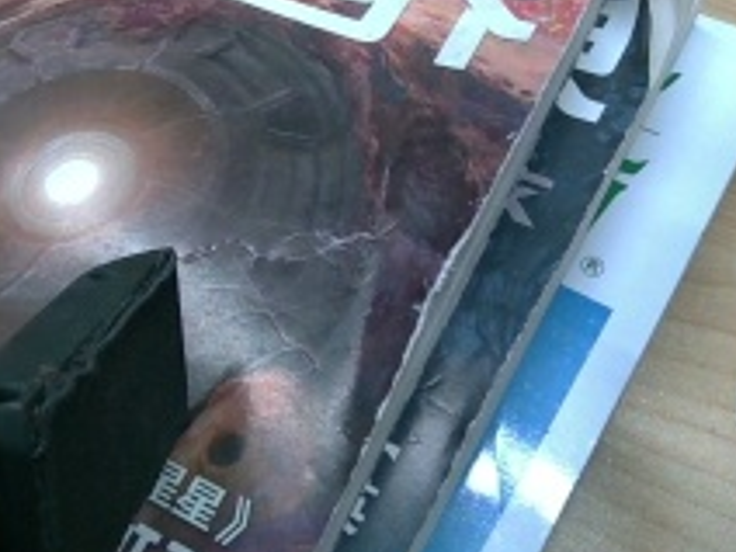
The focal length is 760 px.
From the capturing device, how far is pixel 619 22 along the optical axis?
0.460 ft

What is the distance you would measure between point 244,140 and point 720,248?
95mm

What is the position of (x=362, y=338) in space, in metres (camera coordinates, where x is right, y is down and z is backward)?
(-0.001, 0.009, -0.108)

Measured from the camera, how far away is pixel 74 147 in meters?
0.131

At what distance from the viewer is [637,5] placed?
139 mm

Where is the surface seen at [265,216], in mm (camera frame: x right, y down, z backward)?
(-16, -9, -121)

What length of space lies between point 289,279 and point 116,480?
0.151 feet

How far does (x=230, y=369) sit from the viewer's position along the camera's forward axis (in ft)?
0.358

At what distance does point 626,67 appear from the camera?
13.5 cm

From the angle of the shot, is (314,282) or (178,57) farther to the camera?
(178,57)

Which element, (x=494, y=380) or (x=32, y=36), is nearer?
(x=494, y=380)

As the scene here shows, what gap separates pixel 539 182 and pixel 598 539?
2.37 inches

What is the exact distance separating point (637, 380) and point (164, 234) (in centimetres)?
8.7

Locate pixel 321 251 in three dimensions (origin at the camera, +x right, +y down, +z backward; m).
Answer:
(-0.007, -0.004, -0.117)

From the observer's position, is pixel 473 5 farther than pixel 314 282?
Yes

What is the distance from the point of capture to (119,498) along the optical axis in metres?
0.076

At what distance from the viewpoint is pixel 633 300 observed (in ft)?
0.410

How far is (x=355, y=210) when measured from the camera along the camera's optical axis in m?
0.119

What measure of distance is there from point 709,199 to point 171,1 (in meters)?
0.108

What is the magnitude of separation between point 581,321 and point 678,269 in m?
0.020

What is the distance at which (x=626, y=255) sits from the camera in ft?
0.424
